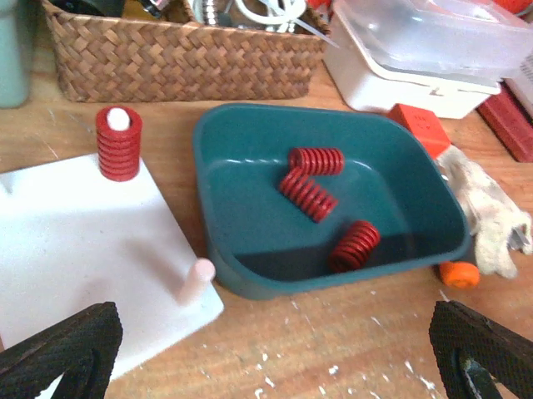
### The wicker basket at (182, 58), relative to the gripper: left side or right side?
left

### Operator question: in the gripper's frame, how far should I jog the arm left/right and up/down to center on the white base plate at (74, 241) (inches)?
5.4 left, 1.8 down

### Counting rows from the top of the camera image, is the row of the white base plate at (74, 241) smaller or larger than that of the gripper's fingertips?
smaller

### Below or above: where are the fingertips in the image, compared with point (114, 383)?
above

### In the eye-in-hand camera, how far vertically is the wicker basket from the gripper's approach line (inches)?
2.5 up

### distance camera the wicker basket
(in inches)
11.5

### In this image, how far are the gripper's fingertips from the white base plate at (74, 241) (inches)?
7.2

